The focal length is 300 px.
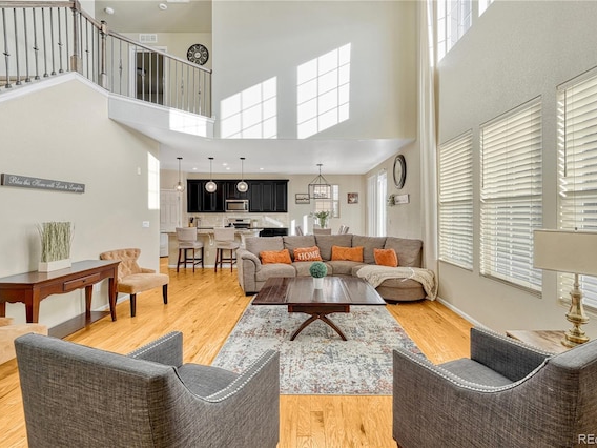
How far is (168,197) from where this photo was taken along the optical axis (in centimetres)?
961

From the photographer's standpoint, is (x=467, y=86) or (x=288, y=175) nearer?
(x=467, y=86)

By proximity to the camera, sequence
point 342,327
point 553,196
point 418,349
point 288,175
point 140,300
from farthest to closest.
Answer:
point 288,175, point 140,300, point 342,327, point 418,349, point 553,196

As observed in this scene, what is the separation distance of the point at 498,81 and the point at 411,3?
124 inches

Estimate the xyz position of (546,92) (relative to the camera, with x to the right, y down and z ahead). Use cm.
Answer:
(208, -111, 241)

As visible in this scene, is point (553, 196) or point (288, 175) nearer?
point (553, 196)

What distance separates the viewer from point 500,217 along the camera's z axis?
3.03 m

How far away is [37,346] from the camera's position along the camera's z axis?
3.16 feet

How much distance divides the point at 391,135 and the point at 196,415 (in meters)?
5.21

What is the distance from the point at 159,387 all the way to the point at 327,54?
570 cm

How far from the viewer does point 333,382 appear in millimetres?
2313

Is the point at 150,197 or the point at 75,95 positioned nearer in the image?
the point at 75,95

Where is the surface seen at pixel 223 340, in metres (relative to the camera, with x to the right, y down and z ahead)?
(-0.78, 1.22, 3.14)

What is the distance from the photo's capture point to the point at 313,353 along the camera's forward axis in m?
2.78

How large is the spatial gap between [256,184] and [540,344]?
871 cm

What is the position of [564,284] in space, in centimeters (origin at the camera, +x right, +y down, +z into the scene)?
(209, 47, 224)

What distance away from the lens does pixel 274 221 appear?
32.1ft

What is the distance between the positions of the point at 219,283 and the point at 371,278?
119 inches

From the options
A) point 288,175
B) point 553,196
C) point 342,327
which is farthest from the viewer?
point 288,175

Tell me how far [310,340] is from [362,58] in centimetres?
477

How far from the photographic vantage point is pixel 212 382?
1.53m

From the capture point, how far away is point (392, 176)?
21.8 feet

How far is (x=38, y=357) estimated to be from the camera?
3.16ft
